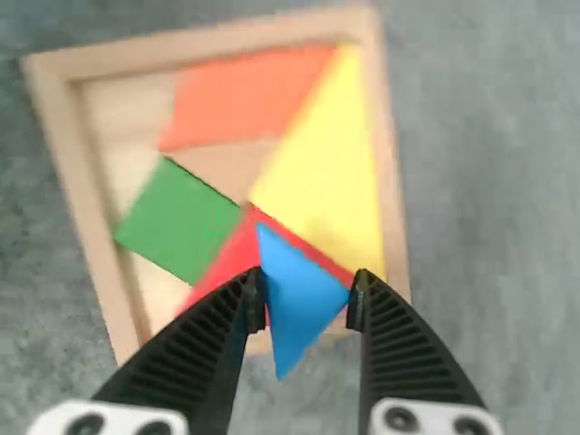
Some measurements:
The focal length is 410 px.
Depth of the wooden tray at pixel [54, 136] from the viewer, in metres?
0.14
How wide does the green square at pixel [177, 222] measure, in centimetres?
4
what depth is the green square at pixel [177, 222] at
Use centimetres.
15
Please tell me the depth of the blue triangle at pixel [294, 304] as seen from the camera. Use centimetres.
14
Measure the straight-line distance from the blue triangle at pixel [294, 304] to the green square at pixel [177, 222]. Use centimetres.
5
